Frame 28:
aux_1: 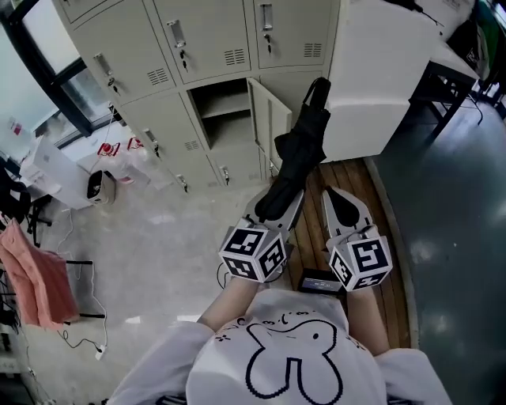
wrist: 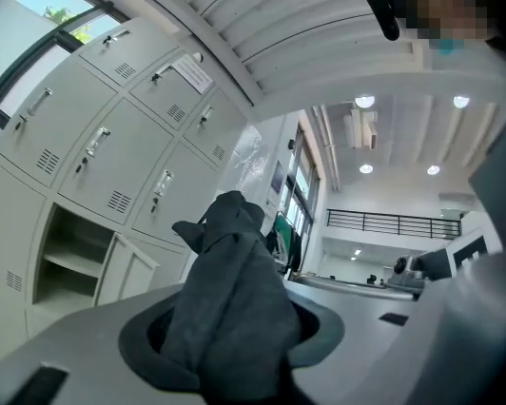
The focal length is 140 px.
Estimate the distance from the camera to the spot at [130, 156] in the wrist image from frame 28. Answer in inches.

Its depth is about 15.3 inches.

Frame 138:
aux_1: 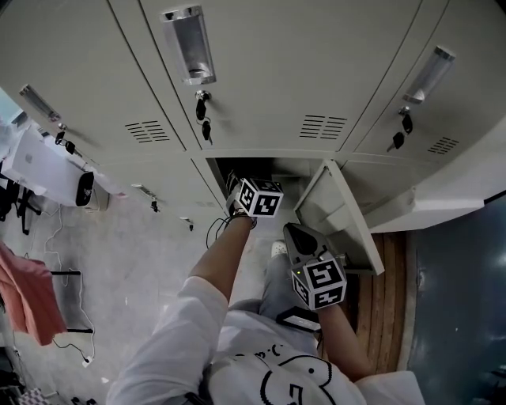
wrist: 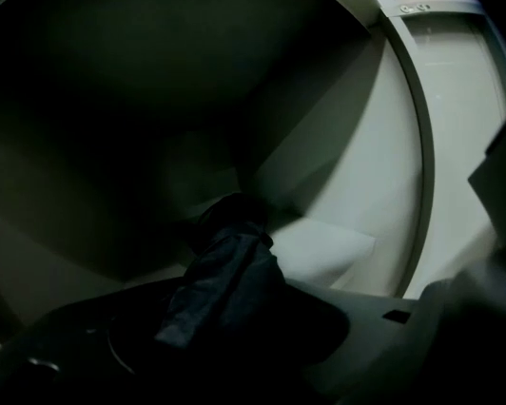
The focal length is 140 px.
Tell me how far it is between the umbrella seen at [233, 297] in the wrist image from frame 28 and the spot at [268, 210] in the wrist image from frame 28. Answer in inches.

Best guess: 75.6 inches.

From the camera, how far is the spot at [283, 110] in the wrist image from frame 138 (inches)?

It's roughly 7.8 inches from the lens.

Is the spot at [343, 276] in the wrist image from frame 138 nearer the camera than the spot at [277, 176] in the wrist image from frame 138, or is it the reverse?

the spot at [343, 276] in the wrist image from frame 138

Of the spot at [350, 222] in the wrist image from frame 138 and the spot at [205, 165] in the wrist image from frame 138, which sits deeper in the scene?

The spot at [205, 165] in the wrist image from frame 138 is further.

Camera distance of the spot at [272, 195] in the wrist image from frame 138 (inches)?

That's 11.6 inches.

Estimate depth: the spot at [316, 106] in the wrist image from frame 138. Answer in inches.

6.0 inches from the camera.

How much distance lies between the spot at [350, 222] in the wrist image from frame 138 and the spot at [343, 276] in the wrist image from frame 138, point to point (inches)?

It's about 3.0 inches.

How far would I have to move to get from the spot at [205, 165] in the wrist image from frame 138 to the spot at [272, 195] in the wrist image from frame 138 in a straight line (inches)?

~7.8 inches

